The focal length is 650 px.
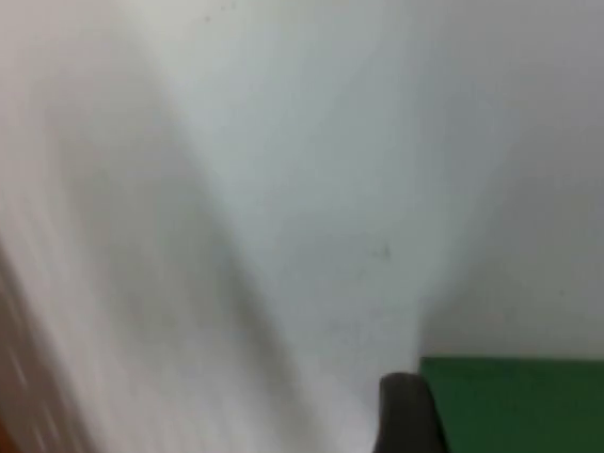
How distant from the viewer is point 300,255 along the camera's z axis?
129 mm

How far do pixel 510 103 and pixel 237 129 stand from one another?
51 mm

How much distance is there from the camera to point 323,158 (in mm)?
125

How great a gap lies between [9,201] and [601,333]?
12.2cm

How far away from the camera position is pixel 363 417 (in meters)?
0.131

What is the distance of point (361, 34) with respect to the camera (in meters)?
0.120

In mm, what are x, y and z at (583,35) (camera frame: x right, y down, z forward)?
(48, -32, 112)

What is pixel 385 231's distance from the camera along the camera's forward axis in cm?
12.4

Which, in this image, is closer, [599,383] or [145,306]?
[599,383]

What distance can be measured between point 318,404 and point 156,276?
43 millimetres

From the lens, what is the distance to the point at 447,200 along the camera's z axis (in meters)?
0.121

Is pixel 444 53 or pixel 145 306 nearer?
pixel 444 53

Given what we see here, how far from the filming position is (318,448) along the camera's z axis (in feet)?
0.440

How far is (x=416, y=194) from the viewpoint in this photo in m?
0.122

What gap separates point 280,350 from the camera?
13.3cm

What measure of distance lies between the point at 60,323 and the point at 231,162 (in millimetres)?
53

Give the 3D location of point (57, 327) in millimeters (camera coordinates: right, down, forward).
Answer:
(-53, 22, 143)

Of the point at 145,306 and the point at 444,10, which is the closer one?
the point at 444,10

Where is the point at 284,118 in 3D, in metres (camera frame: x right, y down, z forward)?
(-0.003, -0.021, 0.126)

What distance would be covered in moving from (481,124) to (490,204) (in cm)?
1.5
